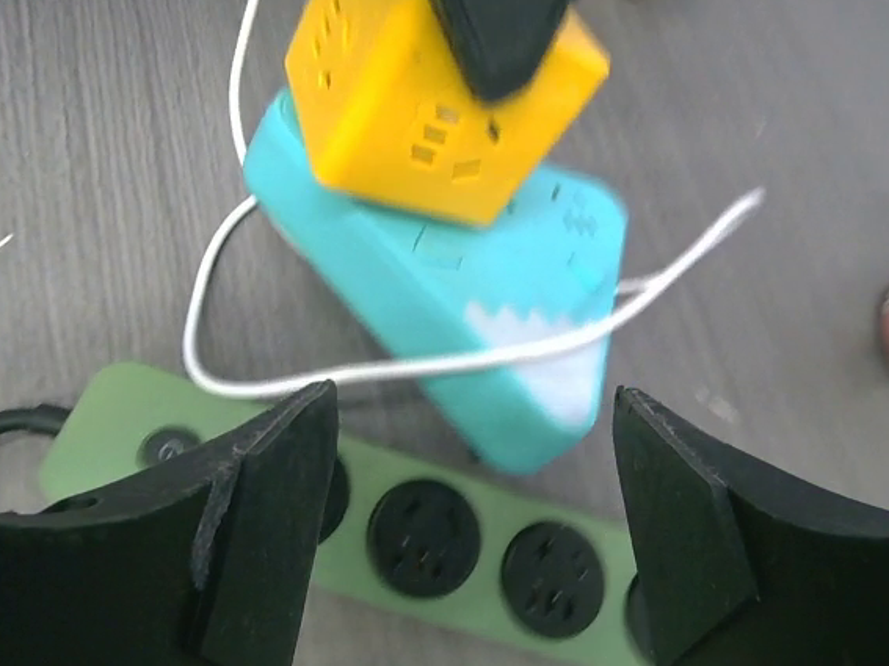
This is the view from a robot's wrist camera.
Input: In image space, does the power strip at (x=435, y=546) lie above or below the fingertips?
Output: below
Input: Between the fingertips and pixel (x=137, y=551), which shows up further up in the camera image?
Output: the fingertips
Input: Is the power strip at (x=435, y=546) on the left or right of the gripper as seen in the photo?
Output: left
